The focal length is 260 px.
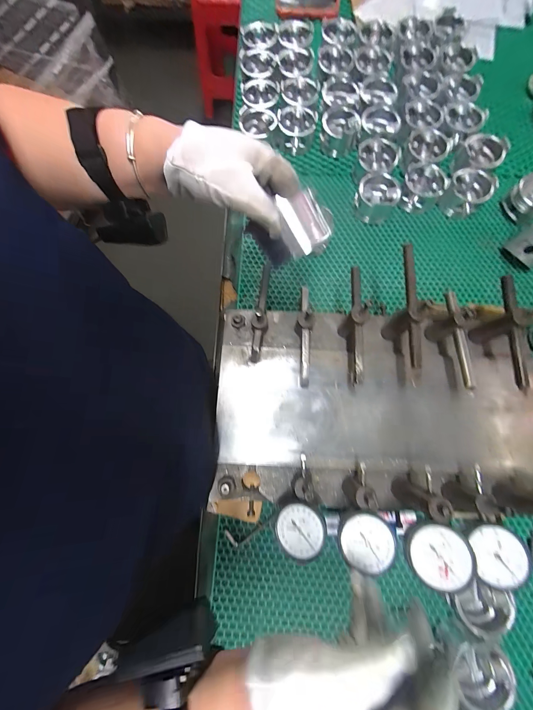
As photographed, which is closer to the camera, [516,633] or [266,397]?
[266,397]

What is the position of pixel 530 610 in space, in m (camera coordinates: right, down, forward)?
(0.404, 0.390, 0.397)

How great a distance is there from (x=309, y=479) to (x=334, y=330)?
199 mm

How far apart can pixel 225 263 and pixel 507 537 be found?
21.81 inches

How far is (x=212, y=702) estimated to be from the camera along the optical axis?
174 mm

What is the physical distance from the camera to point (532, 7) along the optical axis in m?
0.680

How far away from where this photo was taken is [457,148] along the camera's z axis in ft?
1.819

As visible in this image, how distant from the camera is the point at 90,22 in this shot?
999 mm

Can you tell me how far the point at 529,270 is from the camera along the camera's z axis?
504mm

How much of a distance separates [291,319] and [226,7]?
168.3 cm

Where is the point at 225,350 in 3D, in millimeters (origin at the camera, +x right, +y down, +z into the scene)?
(-54, -5, 349)

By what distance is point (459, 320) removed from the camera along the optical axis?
0.314 metres

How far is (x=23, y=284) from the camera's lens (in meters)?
0.179

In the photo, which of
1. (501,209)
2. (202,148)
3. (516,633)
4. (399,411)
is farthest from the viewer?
(501,209)

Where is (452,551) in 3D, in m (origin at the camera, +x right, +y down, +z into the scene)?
(0.167, 0.176, 0.233)

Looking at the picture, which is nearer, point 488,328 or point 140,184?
point 140,184

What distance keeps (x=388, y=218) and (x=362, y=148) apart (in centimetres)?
15.5

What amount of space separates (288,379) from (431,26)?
92.2 centimetres

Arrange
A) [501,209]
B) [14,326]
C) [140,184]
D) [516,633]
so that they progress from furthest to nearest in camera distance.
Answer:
1. [501,209]
2. [516,633]
3. [140,184]
4. [14,326]

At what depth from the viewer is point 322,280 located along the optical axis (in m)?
0.515

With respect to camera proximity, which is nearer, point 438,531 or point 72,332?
point 72,332

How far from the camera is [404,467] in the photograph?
12.31 inches

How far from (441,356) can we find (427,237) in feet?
1.069
